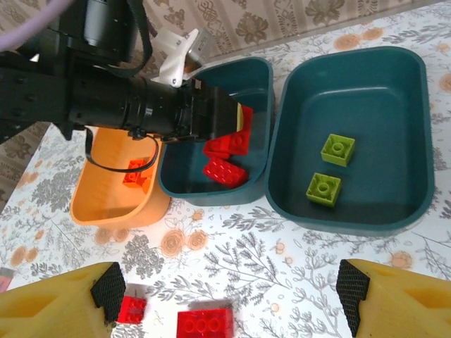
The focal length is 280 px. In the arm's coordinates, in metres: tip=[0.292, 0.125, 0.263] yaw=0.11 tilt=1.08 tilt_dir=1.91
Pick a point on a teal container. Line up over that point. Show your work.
Teal container: at (365, 95)
Spot straight below the gripper: (326, 325)
Gap right in the image ≈ 0.117 m
Gap up in the image ≈ 0.284 m
Image right, in the arm's axes = (cos(yaw), sin(yaw)) = (cos(0.11), sin(0.11)) = (0.994, 0.110)
Image up, in the arm's axes = (-sin(yaw), cos(yaw)) = (-0.110, 0.994)
Move = gap right · image right + gap up · image up = 0.117 · (0.994, 0.110) + 0.284 · (-0.110, 0.994) = (0.085, 0.295) m
New position = tip + move = (0.292, 0.125) + (0.085, 0.295) = (0.377, 0.420) m
Length of the move = √(0.085² + 0.295²) = 0.307 m
Lined up already (within 0.02 m)? 0.307 ≥ 0.02, so no
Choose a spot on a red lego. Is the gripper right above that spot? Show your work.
Red lego: at (213, 323)
Spot straight below the gripper: (326, 325)
Gap right in the image ≈ -0.120 m
Gap up in the image ≈ 0.007 m
Image right, in the arm's axes = (cos(yaw), sin(yaw)) = (cos(0.11), sin(0.11)) = (0.994, 0.110)
Image up, in the arm's axes = (-sin(yaw), cos(yaw)) = (-0.110, 0.994)
Move = gap right · image right + gap up · image up = -0.120 · (0.994, 0.110) + 0.007 · (-0.110, 0.994) = (-0.120, -0.006) m
New position = tip + move = (0.292, 0.125) + (-0.120, -0.006) = (0.172, 0.119) m
Length of the move = √((-0.120)² + (-0.006)²) = 0.120 m
Lined up (within 0.02 m)? 0.120 ≥ 0.02, so no
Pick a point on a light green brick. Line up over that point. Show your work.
Light green brick: at (337, 151)
Spot straight below the gripper: (326, 325)
Gap right in the image ≈ 0.056 m
Gap up in the image ≈ 0.188 m
Image right, in the arm's axes = (cos(yaw), sin(yaw)) = (cos(0.11), sin(0.11)) = (0.994, 0.110)
Image up, in the arm's axes = (-sin(yaw), cos(yaw)) = (-0.110, 0.994)
Move = gap right · image right + gap up · image up = 0.056 · (0.994, 0.110) + 0.188 · (-0.110, 0.994) = (0.035, 0.193) m
New position = tip + move = (0.292, 0.125) + (0.035, 0.193) = (0.327, 0.318) m
Length of the move = √(0.035² + 0.193²) = 0.196 m
Lined up already (within 0.02 m)? 0.196 ≥ 0.02, so no
